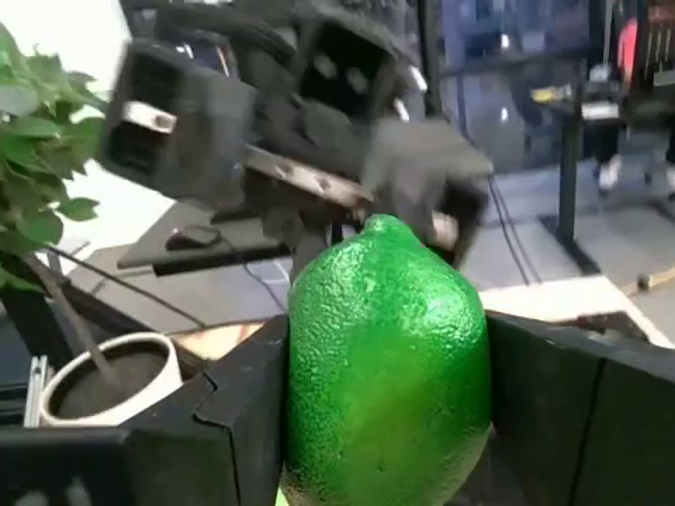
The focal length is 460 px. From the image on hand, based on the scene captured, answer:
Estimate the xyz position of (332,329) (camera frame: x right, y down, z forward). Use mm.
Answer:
(-1, 15, 87)

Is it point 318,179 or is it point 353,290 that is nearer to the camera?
point 353,290

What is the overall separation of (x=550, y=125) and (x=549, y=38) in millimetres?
593

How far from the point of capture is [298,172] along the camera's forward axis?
0.731 feet

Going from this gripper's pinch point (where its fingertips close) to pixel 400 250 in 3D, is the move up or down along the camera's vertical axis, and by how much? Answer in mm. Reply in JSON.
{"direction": "up", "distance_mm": 19}

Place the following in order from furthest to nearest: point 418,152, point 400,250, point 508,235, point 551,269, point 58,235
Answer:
point 508,235, point 551,269, point 58,235, point 418,152, point 400,250

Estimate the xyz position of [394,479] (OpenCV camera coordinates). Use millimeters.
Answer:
(10, 42, 84)

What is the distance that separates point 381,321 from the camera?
0.279ft

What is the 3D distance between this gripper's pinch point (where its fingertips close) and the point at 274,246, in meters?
0.839

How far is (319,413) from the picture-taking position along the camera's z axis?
0.273ft

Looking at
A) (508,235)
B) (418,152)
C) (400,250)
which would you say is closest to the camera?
(400,250)

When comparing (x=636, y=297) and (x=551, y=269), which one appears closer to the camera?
(x=636, y=297)

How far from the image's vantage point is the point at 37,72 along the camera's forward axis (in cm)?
30.4

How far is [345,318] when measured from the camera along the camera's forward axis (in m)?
0.087

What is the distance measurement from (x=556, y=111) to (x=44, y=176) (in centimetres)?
236.9

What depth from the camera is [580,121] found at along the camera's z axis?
6.724 feet

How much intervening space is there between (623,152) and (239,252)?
307.7 cm

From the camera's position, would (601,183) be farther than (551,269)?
Yes

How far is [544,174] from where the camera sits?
3.467m

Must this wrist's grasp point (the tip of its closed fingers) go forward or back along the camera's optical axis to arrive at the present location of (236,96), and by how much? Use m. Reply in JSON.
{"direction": "forward", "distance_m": 0.086}

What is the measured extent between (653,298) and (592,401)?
2.319 metres

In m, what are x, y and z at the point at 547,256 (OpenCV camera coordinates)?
(1.123, 0.019, 2.421)

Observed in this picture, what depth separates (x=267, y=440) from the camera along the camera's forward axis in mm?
71

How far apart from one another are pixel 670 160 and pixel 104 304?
326.9 centimetres

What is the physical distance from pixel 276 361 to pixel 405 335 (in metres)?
0.024

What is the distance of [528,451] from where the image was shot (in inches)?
3.02

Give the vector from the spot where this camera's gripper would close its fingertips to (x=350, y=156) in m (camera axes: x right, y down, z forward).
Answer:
(-0.004, -0.066, 0.117)
